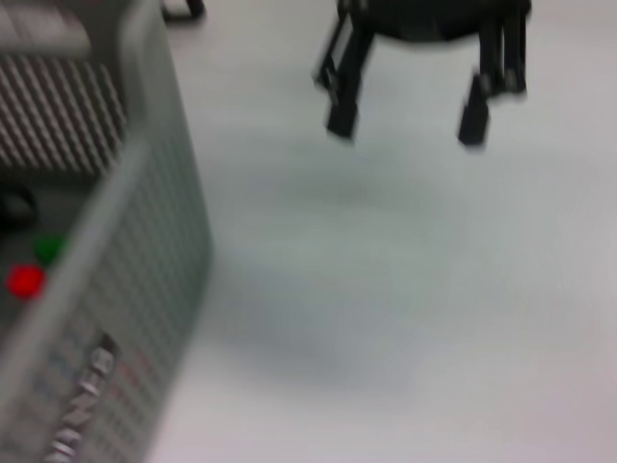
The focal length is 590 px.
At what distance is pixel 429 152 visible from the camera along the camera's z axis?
0.439m

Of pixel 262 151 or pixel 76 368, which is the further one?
pixel 262 151

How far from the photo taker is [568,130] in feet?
1.460

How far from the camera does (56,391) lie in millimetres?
201

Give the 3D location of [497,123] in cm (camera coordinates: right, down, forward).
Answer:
(15.1, -8.5, 45.5)

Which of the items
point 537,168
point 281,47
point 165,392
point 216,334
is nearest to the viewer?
point 165,392

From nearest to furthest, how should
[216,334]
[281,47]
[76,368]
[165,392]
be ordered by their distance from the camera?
[76,368]
[165,392]
[216,334]
[281,47]

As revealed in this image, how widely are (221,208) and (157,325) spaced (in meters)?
0.147

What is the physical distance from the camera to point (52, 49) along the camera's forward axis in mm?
328

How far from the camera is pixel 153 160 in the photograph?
25.8 centimetres

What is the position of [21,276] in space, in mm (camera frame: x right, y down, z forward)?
(-173, 26, 366)

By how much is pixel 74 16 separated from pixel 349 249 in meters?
0.209

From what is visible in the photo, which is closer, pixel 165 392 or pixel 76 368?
pixel 76 368

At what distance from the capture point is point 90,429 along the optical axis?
0.229m

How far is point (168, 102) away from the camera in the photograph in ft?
0.887

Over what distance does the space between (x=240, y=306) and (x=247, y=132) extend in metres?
0.160

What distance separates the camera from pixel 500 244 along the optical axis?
1.261ft

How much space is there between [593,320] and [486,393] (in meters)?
0.082

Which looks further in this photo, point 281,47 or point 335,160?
point 281,47

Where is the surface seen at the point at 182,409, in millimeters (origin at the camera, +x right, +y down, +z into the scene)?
(-66, 96, 326)

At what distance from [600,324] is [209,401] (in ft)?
0.753

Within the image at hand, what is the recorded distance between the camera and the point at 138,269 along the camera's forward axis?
0.253 m

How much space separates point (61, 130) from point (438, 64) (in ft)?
1.013
